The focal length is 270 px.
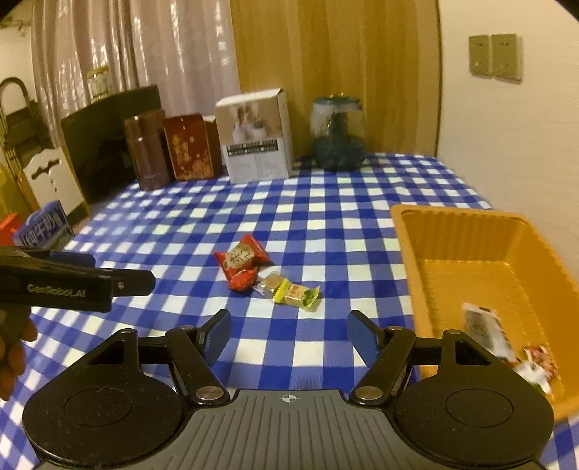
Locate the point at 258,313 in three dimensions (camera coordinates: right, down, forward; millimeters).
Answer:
(-31, 67, 279)

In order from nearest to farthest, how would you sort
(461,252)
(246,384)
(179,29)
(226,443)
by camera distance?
(226,443) < (246,384) < (461,252) < (179,29)

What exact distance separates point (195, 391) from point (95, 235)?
550 millimetres

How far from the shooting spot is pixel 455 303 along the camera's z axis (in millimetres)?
253

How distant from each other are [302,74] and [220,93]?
99.4 cm

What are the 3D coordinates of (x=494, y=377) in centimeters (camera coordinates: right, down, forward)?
(5.8, 3.5, 5.3)

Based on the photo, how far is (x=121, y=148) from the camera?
74.2 cm

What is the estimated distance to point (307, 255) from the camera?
1.152 feet

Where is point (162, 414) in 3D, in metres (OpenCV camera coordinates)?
(-0.027, 0.035, 0.046)

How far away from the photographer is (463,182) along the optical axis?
489mm

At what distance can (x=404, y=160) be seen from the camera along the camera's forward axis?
0.601 m

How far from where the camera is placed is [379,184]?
50.2cm

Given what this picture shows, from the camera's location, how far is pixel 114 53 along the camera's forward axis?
3.461 feet

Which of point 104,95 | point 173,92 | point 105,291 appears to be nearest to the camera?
point 105,291

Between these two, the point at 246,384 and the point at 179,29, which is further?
the point at 179,29

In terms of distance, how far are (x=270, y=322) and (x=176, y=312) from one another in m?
0.113

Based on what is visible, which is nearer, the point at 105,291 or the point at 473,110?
the point at 105,291

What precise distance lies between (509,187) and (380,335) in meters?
0.448

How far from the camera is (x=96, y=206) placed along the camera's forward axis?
879 millimetres

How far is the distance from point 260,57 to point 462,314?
0.636 meters

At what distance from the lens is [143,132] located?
0.535 meters

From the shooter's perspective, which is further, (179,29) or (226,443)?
(179,29)

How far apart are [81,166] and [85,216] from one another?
65.3 cm
